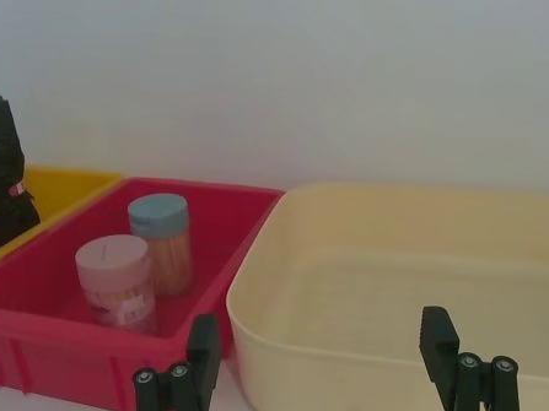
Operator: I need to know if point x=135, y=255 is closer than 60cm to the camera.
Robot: yep
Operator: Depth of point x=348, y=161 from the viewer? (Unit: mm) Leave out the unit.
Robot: 528
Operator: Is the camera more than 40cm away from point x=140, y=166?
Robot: yep
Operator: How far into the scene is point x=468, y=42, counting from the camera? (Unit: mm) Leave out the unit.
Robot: 452
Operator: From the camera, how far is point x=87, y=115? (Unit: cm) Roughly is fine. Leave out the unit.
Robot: 59
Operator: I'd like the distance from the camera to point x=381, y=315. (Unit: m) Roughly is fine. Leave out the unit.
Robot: 0.41
